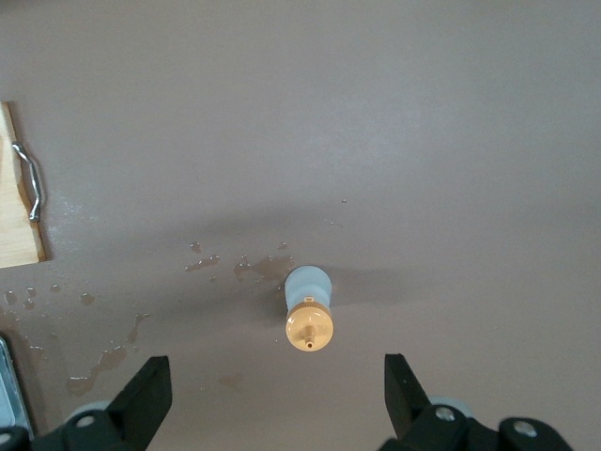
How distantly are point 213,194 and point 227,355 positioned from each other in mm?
258

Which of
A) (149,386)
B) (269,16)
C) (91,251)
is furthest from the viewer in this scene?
(91,251)

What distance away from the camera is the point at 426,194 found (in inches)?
21.42

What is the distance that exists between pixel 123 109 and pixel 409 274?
1.623 ft

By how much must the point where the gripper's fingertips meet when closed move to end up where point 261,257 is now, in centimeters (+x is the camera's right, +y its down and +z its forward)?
(-5.2, -1.2, 39.4)

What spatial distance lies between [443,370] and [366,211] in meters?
0.288

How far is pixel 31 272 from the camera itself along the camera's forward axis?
56.2cm

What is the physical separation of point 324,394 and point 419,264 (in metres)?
0.259

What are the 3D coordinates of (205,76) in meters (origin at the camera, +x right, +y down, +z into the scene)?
(-0.141, -0.217, 0.523)

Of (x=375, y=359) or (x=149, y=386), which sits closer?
(x=149, y=386)

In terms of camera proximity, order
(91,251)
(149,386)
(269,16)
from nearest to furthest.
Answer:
(149,386) < (269,16) < (91,251)

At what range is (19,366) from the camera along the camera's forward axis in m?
0.582

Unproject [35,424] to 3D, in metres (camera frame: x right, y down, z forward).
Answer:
(-0.441, 0.325, 0.594)

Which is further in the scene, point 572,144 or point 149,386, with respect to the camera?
point 572,144

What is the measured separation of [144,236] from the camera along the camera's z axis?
1.816 feet

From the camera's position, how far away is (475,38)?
20.24 inches

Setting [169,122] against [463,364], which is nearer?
[169,122]

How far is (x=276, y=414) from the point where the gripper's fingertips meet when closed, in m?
0.496

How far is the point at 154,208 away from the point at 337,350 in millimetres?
360

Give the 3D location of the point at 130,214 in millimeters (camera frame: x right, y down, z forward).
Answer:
(-261, -19, 549)

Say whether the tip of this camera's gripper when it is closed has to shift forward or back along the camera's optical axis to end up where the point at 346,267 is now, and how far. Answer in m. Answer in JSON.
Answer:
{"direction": "forward", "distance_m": 0.396}

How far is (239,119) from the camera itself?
53.0cm

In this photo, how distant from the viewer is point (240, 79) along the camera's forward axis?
0.523 meters

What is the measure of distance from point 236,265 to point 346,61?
34.2cm

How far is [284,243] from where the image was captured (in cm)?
55.5

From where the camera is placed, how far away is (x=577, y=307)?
0.566 metres

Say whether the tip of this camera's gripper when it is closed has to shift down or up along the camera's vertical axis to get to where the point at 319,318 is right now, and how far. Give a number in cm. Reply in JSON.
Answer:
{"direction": "down", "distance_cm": 4.2}
